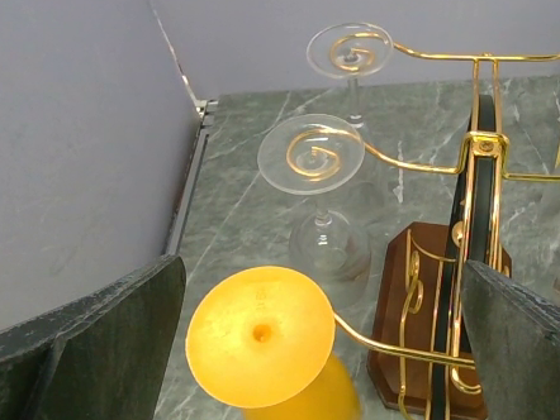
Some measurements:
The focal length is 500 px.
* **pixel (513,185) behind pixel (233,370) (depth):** 14 inches.
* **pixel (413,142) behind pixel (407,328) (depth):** 6 inches.
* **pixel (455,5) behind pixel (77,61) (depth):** 5 inches.
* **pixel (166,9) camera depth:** 27 inches.
